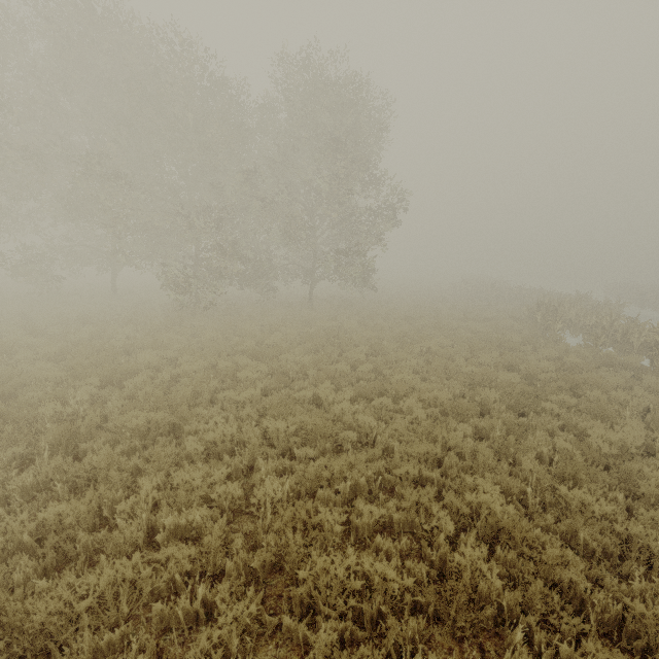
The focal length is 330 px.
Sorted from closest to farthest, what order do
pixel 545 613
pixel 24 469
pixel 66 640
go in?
pixel 66 640 < pixel 545 613 < pixel 24 469

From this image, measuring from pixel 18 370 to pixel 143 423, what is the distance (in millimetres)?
5106

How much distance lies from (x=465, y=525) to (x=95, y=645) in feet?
15.2

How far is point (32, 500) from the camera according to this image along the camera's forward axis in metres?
5.08

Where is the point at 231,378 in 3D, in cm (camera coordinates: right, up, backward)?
(-283, -141, -948)

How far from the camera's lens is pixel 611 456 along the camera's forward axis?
652 centimetres

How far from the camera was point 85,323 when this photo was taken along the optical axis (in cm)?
1502

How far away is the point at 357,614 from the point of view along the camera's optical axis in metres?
3.63

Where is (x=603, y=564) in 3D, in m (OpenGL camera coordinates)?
(3.58, -3.07, -4.30)

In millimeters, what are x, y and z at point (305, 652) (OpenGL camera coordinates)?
(-242, -3230, -3297)

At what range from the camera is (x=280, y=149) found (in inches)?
696

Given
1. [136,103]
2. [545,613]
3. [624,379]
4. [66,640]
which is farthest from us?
[136,103]

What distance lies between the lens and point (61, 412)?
7.13 metres

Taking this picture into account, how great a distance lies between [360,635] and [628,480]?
548 centimetres

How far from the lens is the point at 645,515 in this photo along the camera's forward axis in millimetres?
4543

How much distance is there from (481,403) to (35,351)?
13890 millimetres

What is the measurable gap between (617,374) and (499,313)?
39.3ft

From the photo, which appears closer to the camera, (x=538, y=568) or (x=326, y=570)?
(x=326, y=570)

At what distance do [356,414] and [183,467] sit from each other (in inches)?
137

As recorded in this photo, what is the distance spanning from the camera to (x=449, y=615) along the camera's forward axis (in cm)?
353

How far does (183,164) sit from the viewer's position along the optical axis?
18453 mm

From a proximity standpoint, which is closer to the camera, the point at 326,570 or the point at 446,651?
the point at 446,651

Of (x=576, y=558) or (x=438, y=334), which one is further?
(x=438, y=334)
